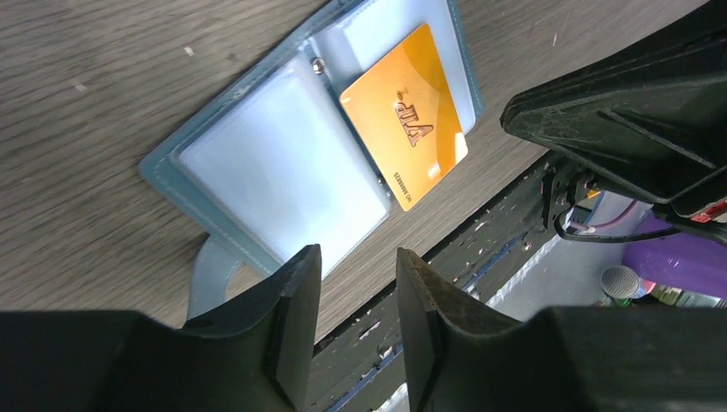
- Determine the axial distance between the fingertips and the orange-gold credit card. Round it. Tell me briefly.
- About 0.07 m along the axis.
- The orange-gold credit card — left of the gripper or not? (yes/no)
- no
